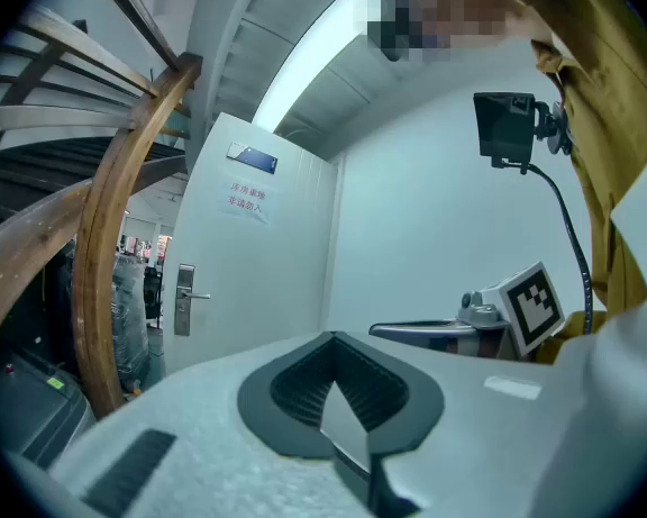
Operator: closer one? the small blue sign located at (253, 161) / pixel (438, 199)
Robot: pixel (438, 199)
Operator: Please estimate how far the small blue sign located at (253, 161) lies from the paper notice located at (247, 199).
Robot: 25 cm
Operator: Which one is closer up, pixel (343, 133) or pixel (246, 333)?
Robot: pixel (246, 333)
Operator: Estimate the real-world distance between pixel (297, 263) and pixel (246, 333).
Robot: 49 cm
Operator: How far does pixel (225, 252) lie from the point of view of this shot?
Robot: 79 cm
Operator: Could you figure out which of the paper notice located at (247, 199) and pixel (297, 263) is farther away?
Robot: pixel (297, 263)
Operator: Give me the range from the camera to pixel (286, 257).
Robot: 98 cm
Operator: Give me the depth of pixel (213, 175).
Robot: 75 cm
